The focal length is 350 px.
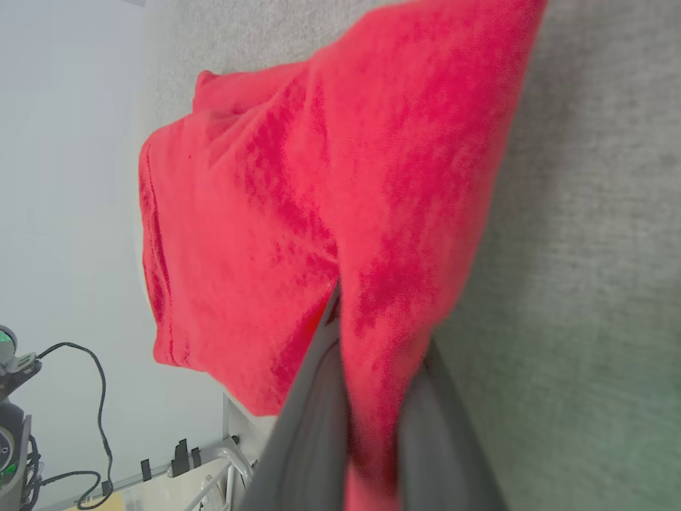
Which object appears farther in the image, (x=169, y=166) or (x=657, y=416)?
(x=169, y=166)

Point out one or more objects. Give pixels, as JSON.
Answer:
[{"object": "red cloth", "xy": [313, 177]}]

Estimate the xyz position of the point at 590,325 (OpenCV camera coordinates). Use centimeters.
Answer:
(6.2, 1.7, 8.2)

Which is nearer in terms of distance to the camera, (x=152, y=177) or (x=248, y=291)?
(x=248, y=291)

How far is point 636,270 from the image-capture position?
0.073 m

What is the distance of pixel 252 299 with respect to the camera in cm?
13.8

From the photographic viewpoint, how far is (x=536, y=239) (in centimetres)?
8.9

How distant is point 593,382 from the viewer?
3.25 inches

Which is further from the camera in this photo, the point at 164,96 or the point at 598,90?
the point at 164,96

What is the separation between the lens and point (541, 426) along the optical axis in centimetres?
9.4

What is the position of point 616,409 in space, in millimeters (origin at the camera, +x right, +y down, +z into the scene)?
(68, 38, 79)

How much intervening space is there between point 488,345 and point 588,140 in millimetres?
63

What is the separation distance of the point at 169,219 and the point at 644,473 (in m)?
0.218

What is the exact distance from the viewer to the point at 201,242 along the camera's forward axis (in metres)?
0.169

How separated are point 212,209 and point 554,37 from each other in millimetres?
133

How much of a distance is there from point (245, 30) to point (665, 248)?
23.0cm

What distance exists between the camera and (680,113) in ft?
0.210

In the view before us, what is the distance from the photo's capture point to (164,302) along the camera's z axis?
0.733 ft
